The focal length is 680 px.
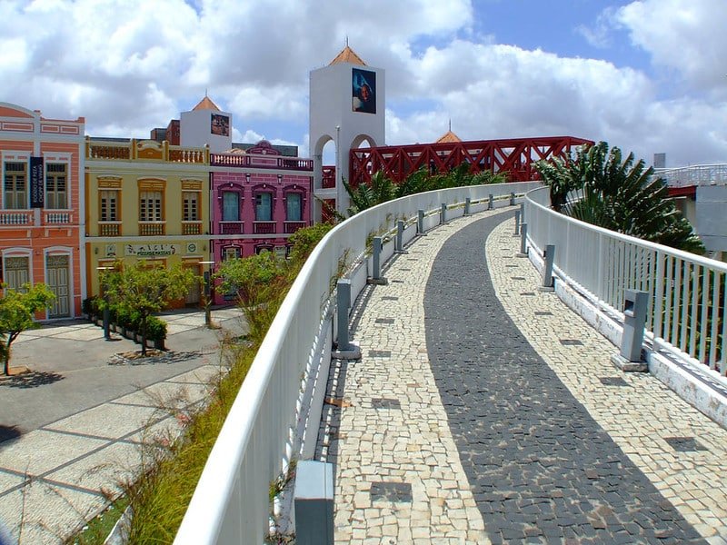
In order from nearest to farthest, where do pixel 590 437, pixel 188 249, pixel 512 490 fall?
pixel 512 490 → pixel 590 437 → pixel 188 249

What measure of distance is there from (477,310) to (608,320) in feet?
7.77

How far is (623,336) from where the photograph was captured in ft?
27.5

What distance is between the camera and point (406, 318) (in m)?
10.9

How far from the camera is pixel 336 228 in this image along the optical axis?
1102cm

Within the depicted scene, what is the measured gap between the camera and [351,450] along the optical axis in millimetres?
5996

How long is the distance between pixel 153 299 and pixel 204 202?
14499 mm

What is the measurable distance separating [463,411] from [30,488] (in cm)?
1001

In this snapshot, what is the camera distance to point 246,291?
10234mm

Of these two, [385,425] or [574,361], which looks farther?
[574,361]

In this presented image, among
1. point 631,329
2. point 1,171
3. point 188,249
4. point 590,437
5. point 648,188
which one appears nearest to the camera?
point 590,437

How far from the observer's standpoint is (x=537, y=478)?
5.45 metres

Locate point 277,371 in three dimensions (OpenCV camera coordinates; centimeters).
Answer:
(-54, 62, 426)

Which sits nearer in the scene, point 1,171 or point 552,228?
point 552,228

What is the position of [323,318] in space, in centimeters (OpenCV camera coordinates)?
(-49, 56, 835)

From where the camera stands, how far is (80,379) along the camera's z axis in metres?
23.2

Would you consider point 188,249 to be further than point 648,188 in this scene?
Yes

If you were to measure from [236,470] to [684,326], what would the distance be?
626 centimetres

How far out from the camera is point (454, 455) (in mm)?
5875

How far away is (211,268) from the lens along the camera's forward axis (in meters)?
42.3

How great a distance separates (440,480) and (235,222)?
129 ft

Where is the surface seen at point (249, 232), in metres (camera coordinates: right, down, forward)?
(-7.41, -2.63, 44.16)

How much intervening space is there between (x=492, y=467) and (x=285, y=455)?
6.44ft
